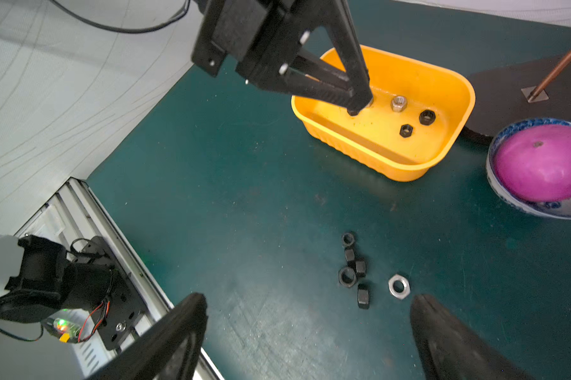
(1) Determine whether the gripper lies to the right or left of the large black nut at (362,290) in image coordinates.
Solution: left
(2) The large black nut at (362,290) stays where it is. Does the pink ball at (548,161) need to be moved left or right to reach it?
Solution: left
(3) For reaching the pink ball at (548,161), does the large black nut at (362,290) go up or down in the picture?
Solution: up
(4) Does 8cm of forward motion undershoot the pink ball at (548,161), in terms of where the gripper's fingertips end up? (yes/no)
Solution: yes
